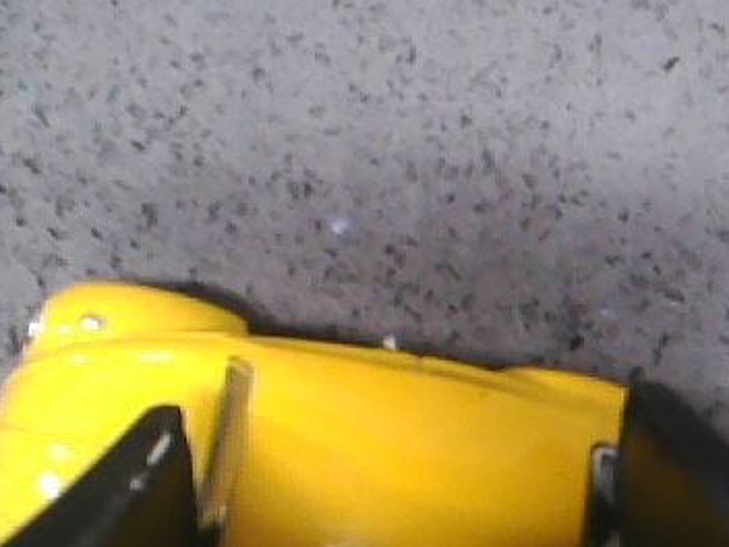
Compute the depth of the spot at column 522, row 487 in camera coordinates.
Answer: 118 millimetres or so.
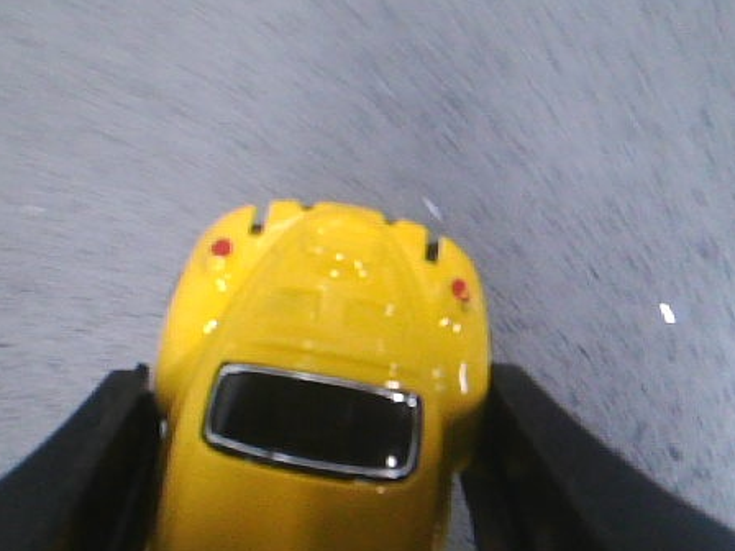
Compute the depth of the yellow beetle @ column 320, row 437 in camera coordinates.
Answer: 98 millimetres or so.
